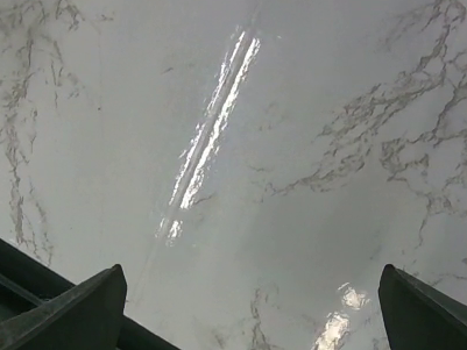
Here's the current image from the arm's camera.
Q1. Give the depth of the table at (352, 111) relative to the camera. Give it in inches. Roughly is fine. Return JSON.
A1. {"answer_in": 8}

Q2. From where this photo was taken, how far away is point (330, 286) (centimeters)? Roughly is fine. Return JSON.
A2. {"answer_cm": 20}

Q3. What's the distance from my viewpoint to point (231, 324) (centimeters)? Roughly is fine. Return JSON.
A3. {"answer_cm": 22}

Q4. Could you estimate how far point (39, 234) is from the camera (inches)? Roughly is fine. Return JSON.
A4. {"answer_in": 10}

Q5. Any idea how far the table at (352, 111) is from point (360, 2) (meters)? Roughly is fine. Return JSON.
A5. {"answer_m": 0.04}

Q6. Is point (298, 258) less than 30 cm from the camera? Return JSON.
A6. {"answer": true}

